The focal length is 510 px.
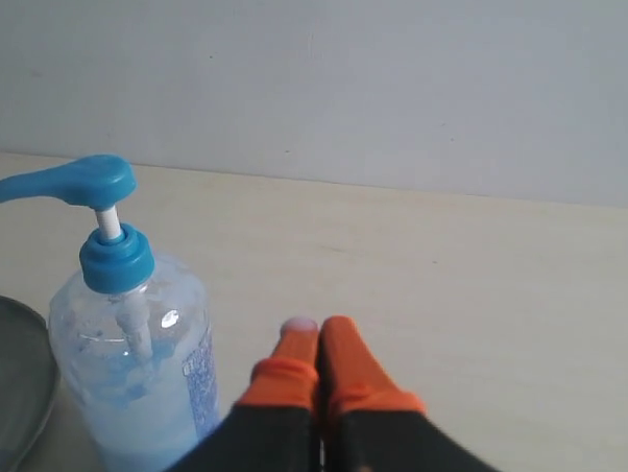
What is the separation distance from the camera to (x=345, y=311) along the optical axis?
1.746 ft

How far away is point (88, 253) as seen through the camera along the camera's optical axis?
26.5cm

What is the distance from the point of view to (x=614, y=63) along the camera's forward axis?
563 millimetres

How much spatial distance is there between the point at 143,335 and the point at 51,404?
213 mm

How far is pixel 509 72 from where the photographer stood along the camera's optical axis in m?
0.585

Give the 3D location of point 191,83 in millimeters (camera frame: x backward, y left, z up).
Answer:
(-648, 156, 194)

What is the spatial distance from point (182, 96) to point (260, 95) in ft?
0.343

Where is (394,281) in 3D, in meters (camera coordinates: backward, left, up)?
(-0.567, -0.089, -0.050)

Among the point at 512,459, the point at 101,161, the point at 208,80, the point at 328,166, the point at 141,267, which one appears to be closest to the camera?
the point at 101,161

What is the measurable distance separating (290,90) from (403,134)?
154mm

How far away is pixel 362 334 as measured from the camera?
51.0 centimetres

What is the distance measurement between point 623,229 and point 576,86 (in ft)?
0.641

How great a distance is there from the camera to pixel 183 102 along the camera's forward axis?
669 millimetres

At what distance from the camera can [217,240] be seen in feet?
2.020

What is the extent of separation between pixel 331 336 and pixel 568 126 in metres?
0.614

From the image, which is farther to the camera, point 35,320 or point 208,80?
point 208,80

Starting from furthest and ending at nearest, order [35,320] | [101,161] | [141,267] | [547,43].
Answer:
[547,43] > [35,320] > [141,267] > [101,161]

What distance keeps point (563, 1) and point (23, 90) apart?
671 mm

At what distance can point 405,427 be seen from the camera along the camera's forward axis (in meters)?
0.076

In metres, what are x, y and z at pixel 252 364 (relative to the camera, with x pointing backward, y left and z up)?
(-0.479, 0.056, -0.118)

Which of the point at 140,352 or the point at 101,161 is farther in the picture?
the point at 140,352

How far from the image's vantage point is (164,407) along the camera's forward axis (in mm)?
300

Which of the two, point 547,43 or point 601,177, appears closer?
point 547,43
